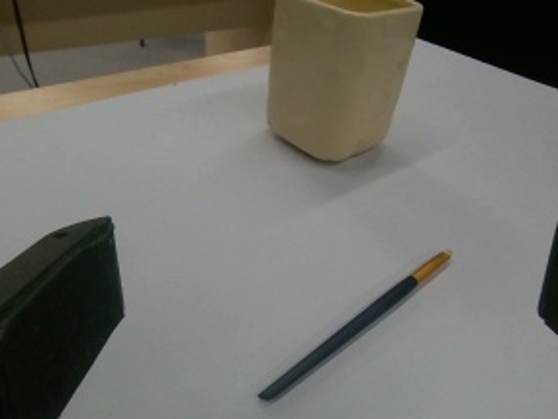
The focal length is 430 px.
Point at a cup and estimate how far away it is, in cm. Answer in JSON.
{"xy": [341, 32], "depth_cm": 26.2}
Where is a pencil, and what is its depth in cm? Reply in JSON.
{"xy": [388, 300], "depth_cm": 22.3}
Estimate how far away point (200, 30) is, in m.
1.739
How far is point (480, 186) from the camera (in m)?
0.334
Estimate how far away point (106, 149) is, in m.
0.318
